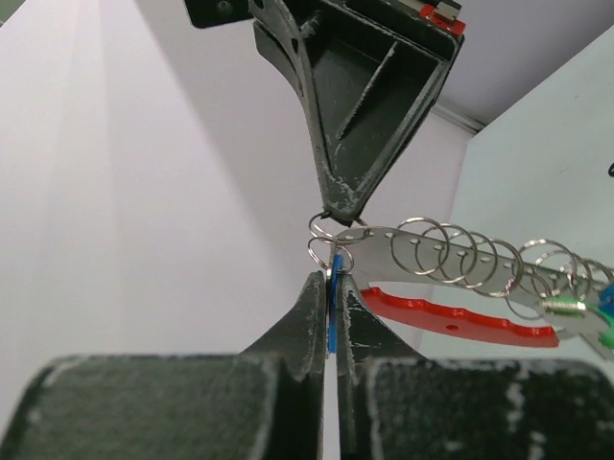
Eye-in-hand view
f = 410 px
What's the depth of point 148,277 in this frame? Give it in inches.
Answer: 27.6 in
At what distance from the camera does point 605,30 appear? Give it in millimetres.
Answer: 658 mm
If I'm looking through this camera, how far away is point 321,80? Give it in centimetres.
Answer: 18.3 cm
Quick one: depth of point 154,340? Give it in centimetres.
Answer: 67.8 cm
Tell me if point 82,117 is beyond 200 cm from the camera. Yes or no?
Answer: no
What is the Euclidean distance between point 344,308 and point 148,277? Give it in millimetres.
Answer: 656 mm
